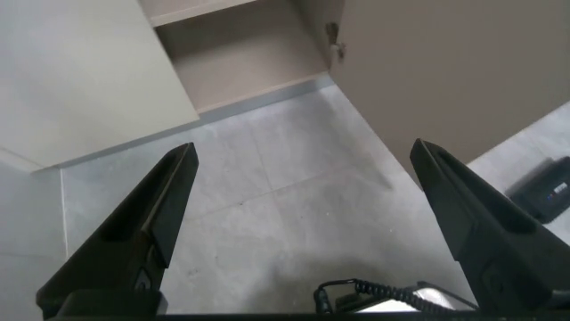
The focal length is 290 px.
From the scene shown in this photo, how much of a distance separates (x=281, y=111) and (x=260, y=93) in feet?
0.41

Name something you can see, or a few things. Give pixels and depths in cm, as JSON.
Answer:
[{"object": "tiled floor", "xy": [266, 205], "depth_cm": 79.8}]

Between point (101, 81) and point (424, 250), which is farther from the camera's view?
point (424, 250)

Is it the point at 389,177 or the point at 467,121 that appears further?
the point at 389,177

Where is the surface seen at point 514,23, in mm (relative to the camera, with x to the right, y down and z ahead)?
(272, -166, 331)

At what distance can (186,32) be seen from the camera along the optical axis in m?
0.84

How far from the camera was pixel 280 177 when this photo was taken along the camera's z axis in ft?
2.71

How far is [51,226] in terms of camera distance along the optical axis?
720mm

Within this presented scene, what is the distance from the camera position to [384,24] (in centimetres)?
53.2

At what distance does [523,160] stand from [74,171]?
1.35 meters

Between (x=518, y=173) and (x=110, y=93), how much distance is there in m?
1.10

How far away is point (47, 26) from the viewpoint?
0.43 meters

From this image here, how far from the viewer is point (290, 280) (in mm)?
732

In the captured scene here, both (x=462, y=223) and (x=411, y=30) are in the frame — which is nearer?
(x=462, y=223)

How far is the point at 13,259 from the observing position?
23.41 inches

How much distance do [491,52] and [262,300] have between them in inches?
26.85

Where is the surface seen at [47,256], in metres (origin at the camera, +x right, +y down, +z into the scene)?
(-0.574, 0.223, 0.683)

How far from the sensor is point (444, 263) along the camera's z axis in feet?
2.47
